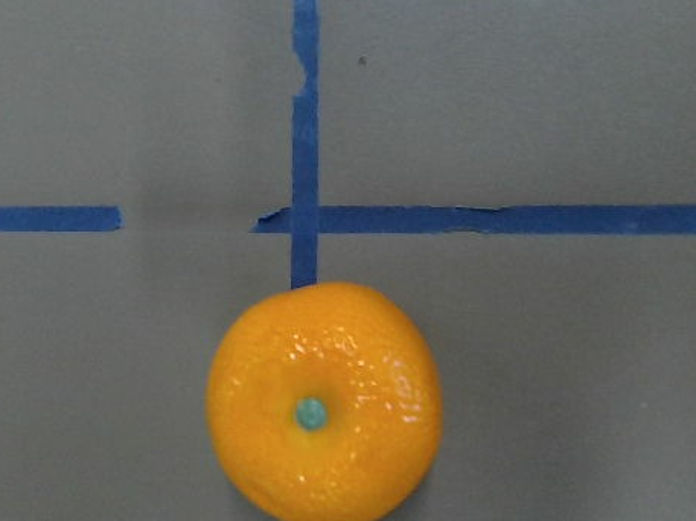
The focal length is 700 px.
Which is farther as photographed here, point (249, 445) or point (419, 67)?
point (419, 67)

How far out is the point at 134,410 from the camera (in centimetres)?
26.3

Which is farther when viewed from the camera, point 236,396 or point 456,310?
point 456,310

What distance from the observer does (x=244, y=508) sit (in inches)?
10.15

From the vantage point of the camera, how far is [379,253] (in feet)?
0.819

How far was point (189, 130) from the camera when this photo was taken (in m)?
0.259

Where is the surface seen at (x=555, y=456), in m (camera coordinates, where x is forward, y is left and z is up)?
(0.242, -0.070, -0.066)

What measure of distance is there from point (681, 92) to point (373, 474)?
0.159m

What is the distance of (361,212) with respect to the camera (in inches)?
9.86

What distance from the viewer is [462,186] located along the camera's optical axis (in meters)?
0.245

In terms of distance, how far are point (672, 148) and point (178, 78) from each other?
17.5cm

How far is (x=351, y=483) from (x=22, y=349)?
148mm

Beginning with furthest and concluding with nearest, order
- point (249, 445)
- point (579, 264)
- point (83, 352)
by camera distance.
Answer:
1. point (83, 352)
2. point (579, 264)
3. point (249, 445)

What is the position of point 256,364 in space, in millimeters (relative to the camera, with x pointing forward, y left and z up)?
(203, 26, -30)

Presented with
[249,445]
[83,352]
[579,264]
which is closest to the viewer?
[249,445]

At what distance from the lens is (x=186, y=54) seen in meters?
0.259

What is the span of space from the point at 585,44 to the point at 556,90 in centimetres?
1.8

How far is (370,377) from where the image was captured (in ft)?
0.656

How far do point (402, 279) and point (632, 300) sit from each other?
0.076 m

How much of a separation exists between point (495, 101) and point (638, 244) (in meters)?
0.068

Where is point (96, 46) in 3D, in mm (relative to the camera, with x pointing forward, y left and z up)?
(264, 96, 82)

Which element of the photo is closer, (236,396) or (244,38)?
(236,396)

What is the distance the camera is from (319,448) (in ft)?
0.650
